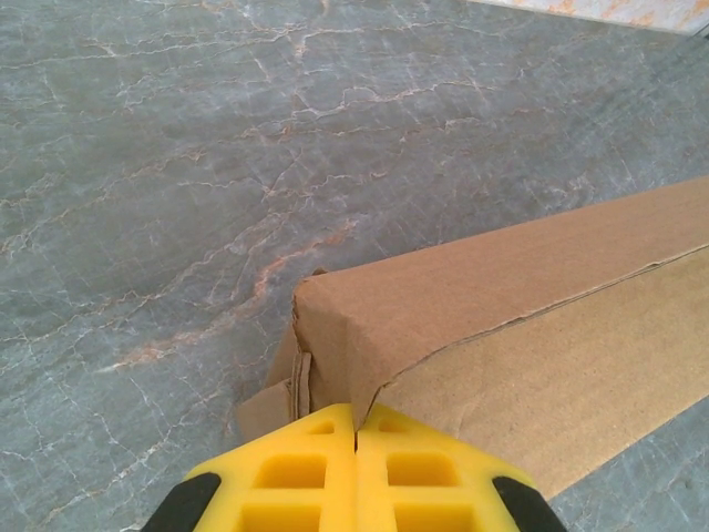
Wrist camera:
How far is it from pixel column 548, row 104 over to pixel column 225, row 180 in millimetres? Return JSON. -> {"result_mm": 331}
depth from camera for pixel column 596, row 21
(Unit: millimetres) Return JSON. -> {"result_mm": 514}
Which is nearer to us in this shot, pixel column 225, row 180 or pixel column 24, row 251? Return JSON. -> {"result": "pixel column 24, row 251"}
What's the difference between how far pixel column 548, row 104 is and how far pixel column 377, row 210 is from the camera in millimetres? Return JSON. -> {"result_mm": 110}
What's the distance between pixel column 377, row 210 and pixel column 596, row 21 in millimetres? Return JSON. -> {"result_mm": 418}
